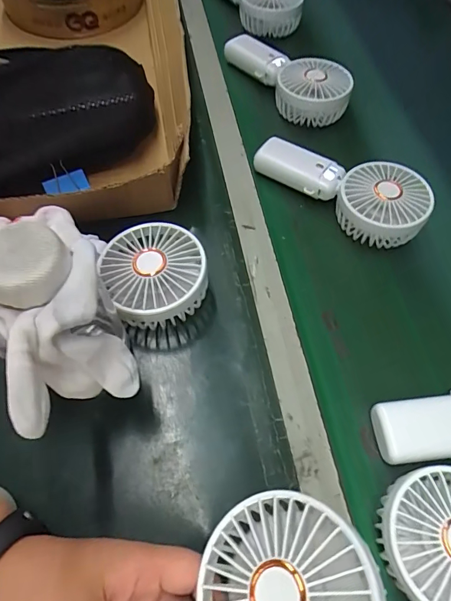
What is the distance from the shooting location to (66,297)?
0.208 m

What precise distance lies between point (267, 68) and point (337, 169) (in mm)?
195

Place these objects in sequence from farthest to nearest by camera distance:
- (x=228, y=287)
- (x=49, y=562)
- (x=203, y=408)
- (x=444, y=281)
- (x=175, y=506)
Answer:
(x=444, y=281) → (x=228, y=287) → (x=203, y=408) → (x=175, y=506) → (x=49, y=562)

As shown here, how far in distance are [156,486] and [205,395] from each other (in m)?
0.073

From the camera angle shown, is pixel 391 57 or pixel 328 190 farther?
pixel 391 57

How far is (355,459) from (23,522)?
0.235 m

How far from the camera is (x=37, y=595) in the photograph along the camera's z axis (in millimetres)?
202

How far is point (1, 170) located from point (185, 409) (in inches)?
10.76

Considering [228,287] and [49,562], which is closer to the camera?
[49,562]

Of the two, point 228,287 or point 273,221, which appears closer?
point 228,287

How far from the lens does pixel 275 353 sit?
0.348 m

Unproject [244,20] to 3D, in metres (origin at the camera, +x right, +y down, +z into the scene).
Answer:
(0.029, -0.434, 0.630)

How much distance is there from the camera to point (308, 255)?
1.366ft

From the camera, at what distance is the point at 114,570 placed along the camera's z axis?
0.217 metres

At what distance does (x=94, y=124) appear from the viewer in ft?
1.330

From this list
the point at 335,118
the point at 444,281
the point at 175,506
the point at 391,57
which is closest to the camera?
the point at 175,506

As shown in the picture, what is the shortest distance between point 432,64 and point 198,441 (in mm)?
588

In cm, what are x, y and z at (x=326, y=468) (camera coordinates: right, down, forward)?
(7.6, 12.6, 30.5)

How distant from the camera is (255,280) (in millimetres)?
380

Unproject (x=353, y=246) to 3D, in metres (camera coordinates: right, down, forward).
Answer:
(0.133, -0.056, 0.420)

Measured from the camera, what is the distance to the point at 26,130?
0.380m

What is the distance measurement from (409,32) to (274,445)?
590 mm

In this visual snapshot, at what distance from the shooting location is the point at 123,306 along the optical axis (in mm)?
311
